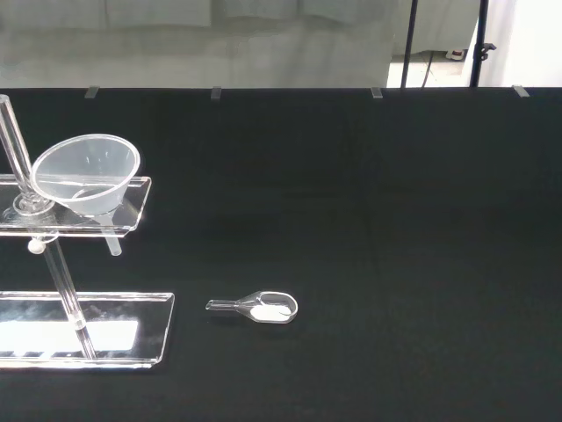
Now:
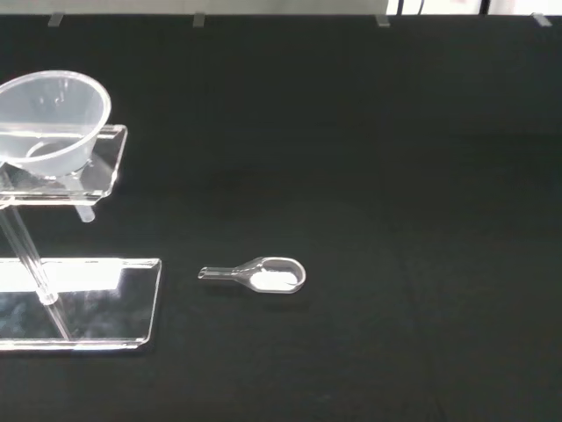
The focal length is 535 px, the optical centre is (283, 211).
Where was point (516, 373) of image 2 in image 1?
[480, 395]
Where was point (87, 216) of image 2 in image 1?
[115, 251]
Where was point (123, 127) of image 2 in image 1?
[148, 178]
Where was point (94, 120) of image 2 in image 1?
[126, 172]
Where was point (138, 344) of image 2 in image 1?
[152, 363]
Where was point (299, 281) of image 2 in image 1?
[292, 313]
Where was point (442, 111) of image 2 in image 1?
[425, 171]
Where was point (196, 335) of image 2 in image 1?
[201, 357]
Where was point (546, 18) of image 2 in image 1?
[525, 90]
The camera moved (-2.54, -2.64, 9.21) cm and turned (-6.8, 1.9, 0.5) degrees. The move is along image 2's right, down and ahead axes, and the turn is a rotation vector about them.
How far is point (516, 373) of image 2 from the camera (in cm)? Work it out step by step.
In image 1: (480, 395)
Lens distortion: small
With the camera's turn undone = (480, 395) rotated by (6.8, -1.9, -0.5) degrees = (455, 323)
Shift in x = 455 - 516 = -61 px
Pixels from centre = 455 - 283 = 172 px
Depth = (focal length * move right - pixels from centre * move ahead) / shift = (535 * (-2.54) - 172 * 9.21) / (-61) = (-1358.9 - 1584.12) / (-61) = -2943.02 / (-61) = 48.2 cm
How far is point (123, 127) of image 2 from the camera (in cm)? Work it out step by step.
In image 1: (148, 178)
Lens distortion: small
With the camera's turn undone = (148, 178) rotated by (6.8, -1.9, -0.5) degrees = (126, 114)
Shift in y = 114 - 127 = -13 px
Pixels from centre = 114 - 211 = -97 px
Depth = (focal length * move down - pixels from centre * move ahead) / shift = (535 * (-2.64) - (-97) * 9.21) / (-13) = (-1412.4 - (-893.37)) / (-13) = -519.03 / (-13) = 39.9 cm
